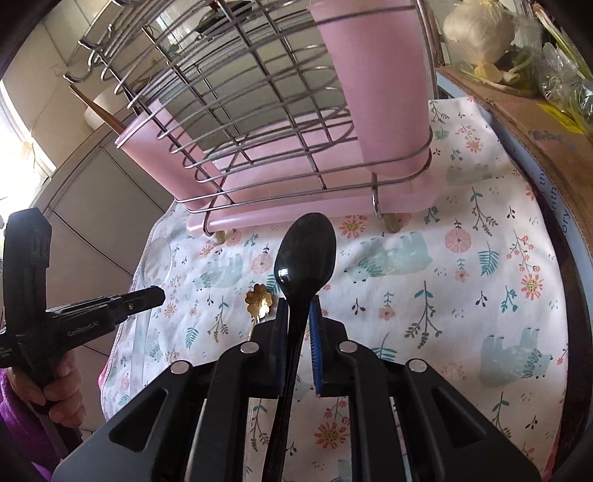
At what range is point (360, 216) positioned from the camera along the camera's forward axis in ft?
0.65

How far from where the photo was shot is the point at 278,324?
0.09 meters

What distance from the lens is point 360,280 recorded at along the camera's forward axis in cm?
16.2

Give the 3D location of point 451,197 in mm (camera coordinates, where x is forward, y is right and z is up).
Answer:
(158, 131, 40)

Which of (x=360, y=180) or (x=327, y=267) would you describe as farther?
(x=360, y=180)

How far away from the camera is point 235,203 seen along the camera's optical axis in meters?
0.21

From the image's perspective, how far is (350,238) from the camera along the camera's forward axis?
0.613 feet

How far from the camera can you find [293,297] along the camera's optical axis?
0.11 metres

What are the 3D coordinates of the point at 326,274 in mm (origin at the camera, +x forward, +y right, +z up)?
(119, 15, -16)

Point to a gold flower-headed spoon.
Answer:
(259, 296)

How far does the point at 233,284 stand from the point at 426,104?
0.21 meters

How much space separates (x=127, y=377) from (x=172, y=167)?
263mm

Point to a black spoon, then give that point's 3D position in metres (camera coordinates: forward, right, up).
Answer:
(305, 256), at (0.116, 0.004, -0.006)

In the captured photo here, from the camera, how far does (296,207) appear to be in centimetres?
18.7

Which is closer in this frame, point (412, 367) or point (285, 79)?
point (412, 367)

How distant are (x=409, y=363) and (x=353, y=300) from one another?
92 mm

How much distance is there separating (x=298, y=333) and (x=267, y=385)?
4.3 centimetres

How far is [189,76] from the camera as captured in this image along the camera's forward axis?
2.387 feet

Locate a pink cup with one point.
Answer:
[374, 81]

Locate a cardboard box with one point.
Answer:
[548,148]

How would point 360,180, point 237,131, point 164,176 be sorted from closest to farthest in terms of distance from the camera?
point 360,180 < point 164,176 < point 237,131
